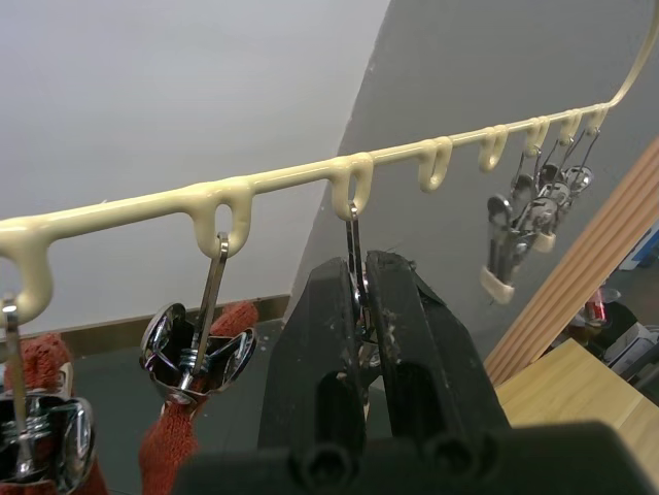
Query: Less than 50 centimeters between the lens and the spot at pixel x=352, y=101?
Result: no
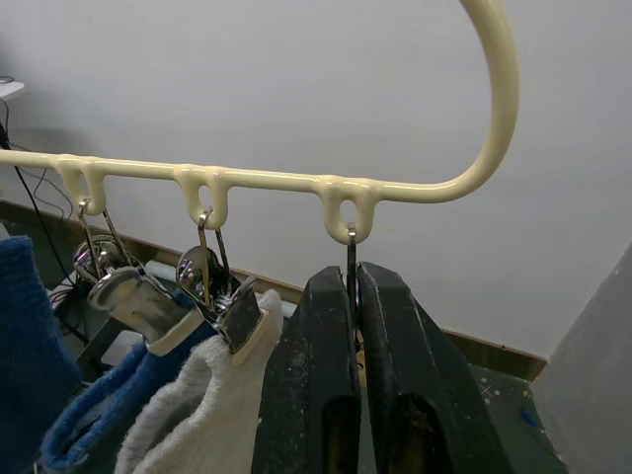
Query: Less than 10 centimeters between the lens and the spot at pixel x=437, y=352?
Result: yes
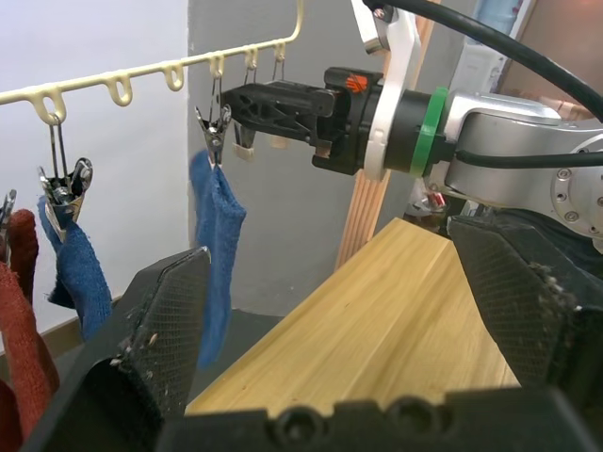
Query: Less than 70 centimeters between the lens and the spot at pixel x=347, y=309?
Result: yes
